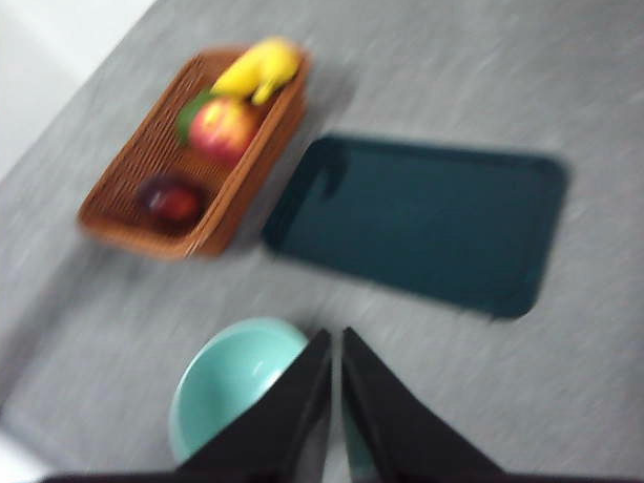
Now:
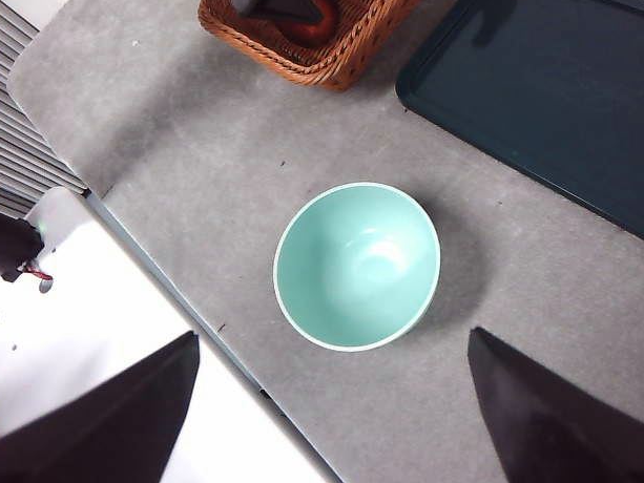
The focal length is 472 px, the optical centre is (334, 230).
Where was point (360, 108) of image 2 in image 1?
[237, 265]
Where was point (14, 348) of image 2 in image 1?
out of view
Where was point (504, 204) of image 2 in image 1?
[369, 314]
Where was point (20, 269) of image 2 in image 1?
out of view
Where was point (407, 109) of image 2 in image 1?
[275, 259]
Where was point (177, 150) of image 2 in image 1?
[70, 346]
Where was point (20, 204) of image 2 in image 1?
out of view
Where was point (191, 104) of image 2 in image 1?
[82, 299]
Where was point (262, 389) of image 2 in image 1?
out of view
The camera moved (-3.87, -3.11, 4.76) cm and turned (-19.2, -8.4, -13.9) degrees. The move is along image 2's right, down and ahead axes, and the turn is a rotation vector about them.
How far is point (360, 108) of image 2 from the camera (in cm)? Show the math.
Match in image 1: (237, 265)
Lens distortion: small
Without the rotation = (237, 265) rotated by (19.2, 8.4, 13.9) degrees = (319, 89)
Disparity in x = 319 - 360 = -41 px
Pixels from centre = 319 - 334 = -15 px
Depth = (focal length * move right - pixels from centre * move ahead) / disparity = (472 * (-3.87) - (-15) * 4.76) / (-41) = (-1826.64 - (-71.4)) / (-41) = -1755.24 / (-41) = 42.8 cm
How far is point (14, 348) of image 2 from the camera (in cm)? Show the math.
Match in image 1: out of view, so can't triangulate
Depth by eye ≈ 49.0 cm
